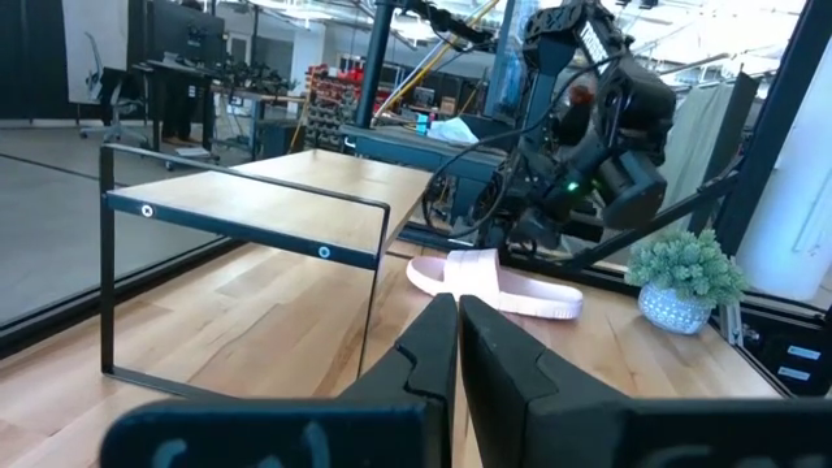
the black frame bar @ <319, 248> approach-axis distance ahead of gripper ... 17.4 centimeters
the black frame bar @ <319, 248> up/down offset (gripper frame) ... down: 5.1 centimeters
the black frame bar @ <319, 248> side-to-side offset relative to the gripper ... left: 8.0 centimeters
